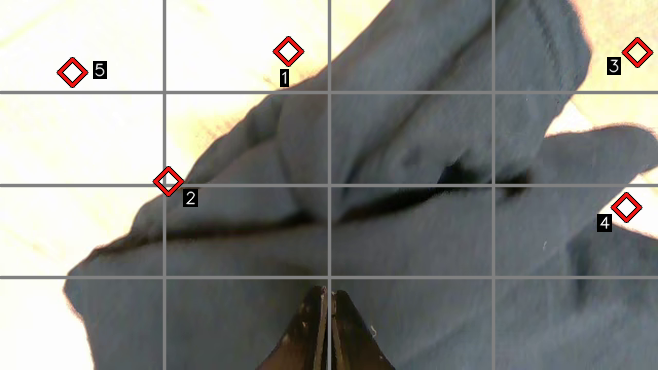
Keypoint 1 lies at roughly 37.5 cm from the camera.
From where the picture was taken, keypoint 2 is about 34.3 cm away.
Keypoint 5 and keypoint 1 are 22.9 cm apart.
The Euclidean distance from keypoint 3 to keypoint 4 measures 18.1 cm.
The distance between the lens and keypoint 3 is 30.8 cm.
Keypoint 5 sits 34.9 cm from the camera.
